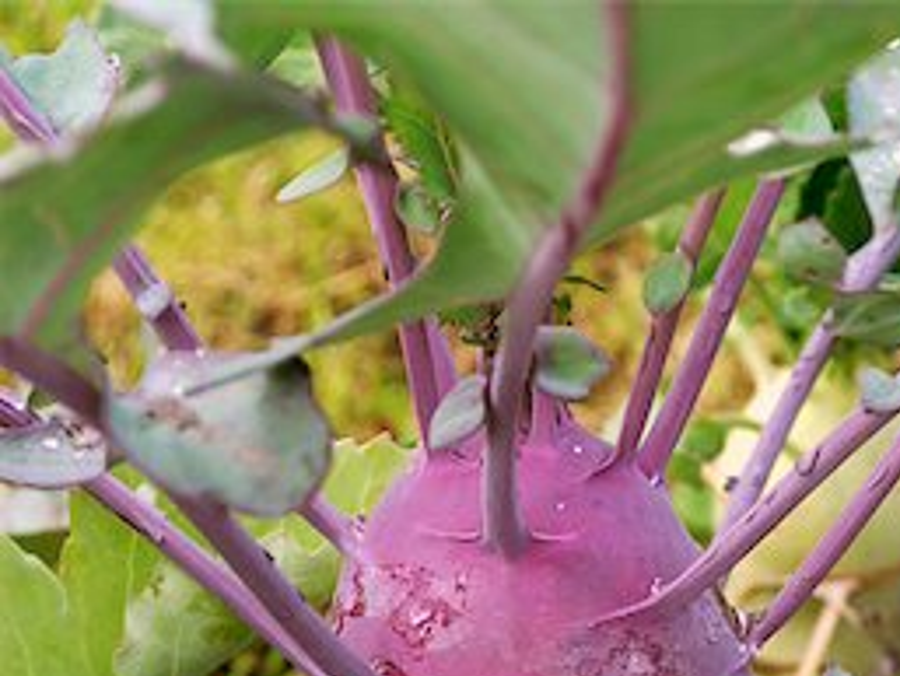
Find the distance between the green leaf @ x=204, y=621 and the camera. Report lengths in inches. around 33.6 inches
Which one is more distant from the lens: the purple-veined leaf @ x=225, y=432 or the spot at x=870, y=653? the spot at x=870, y=653
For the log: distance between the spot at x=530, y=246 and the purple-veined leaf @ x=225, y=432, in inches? around 2.4 inches
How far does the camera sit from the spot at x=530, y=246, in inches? around 27.2 inches
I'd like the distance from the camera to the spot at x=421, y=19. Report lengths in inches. around 24.8 inches
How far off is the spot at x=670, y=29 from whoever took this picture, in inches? around 24.4 inches
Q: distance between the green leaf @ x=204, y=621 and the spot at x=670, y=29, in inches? around 10.3 inches
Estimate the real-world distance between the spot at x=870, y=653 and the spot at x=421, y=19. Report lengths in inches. around 20.6 inches
